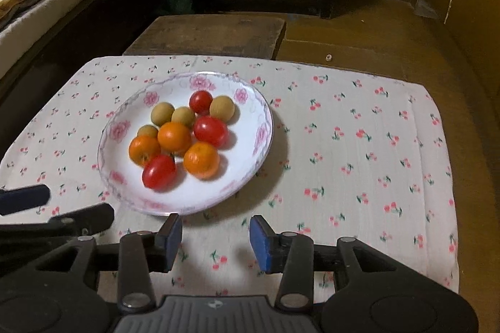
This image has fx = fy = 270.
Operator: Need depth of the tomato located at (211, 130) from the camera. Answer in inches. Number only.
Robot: 10.5
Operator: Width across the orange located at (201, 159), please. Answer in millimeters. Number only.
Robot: 33
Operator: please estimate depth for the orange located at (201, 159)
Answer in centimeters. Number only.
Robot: 24.7
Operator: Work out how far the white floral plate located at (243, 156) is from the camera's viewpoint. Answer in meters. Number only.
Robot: 0.263
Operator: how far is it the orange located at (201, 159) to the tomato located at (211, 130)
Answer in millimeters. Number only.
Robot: 35
